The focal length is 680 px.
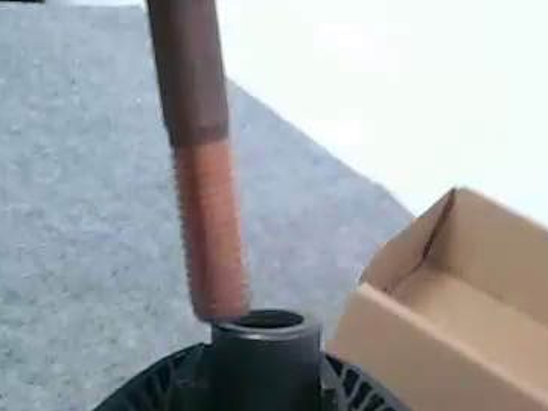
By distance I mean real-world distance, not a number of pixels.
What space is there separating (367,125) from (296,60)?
100 millimetres

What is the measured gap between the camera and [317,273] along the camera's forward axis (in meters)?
0.460

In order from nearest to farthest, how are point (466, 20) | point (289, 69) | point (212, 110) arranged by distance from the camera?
point (212, 110), point (466, 20), point (289, 69)

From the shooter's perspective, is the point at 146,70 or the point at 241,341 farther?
the point at 146,70

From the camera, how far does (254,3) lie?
67.3 centimetres

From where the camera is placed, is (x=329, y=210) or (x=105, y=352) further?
(x=329, y=210)

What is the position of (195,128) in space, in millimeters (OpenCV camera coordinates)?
(-13, -12, 112)

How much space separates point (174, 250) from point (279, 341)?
1.076ft

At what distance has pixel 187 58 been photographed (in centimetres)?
10.6

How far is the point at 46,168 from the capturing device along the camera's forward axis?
1.543 feet

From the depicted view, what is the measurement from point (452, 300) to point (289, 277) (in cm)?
12.2

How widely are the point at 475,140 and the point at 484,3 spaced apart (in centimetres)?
10.1

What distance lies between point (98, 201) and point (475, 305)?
27.1 centimetres

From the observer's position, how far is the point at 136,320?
0.372 metres

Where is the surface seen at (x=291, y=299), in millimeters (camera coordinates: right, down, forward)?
(11, 59, 429)

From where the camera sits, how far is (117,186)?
47.7cm

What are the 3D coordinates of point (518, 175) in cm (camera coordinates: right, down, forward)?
(18.5, -2.3, 51.6)

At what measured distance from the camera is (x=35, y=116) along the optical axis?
1.723ft

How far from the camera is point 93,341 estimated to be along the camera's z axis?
350mm

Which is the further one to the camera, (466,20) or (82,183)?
(466,20)

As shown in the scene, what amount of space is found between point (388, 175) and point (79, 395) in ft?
1.166

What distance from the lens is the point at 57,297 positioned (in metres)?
0.370

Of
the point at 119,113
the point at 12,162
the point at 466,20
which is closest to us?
the point at 12,162
